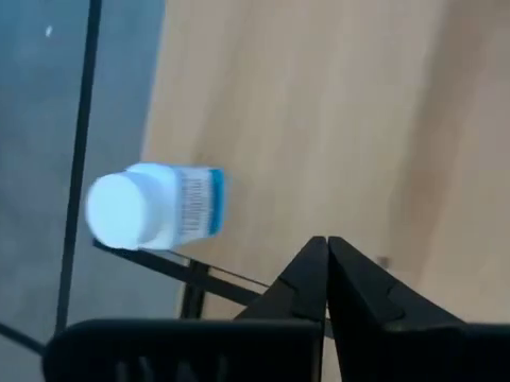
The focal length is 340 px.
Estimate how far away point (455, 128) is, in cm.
33.2
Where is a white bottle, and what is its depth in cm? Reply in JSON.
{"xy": [154, 207], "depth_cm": 17.8}
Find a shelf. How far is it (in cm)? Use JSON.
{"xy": [303, 117], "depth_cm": 22.8}
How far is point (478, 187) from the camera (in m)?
0.33
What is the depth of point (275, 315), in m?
0.06
